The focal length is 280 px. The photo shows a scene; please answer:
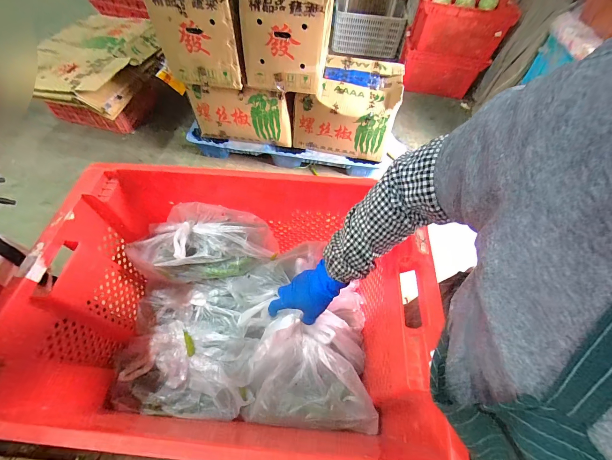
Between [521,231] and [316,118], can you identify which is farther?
[316,118]

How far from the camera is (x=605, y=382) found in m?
0.156

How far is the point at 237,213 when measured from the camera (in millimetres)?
604

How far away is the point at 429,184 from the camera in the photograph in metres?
0.307

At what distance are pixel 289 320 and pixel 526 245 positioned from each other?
0.402 meters

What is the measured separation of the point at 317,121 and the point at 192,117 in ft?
2.949

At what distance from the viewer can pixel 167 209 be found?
61.3 cm

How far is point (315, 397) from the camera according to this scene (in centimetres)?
49.8

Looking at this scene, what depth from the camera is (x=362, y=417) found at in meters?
0.491

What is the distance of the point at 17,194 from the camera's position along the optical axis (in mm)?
1411

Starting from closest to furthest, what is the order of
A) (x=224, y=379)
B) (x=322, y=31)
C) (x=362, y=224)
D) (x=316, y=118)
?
(x=362, y=224) < (x=224, y=379) < (x=322, y=31) < (x=316, y=118)

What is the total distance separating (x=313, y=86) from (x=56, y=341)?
1264mm

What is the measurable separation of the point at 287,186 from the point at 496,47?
241.8 centimetres

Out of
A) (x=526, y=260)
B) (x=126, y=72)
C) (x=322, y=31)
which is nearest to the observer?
(x=526, y=260)

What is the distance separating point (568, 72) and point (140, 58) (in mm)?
2007

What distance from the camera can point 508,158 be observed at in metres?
0.198

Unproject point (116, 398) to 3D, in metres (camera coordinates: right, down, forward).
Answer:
(-0.349, 0.311, 0.517)

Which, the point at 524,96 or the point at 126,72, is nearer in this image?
the point at 524,96

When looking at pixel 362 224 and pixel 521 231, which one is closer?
pixel 521 231

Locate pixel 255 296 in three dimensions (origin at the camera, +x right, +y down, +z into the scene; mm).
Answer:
(-99, 131, 550)

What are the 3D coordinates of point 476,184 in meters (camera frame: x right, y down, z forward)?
(0.141, -0.037, 0.232)

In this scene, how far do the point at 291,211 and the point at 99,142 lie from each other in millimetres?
1646

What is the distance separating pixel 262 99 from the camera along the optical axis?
1.376 meters
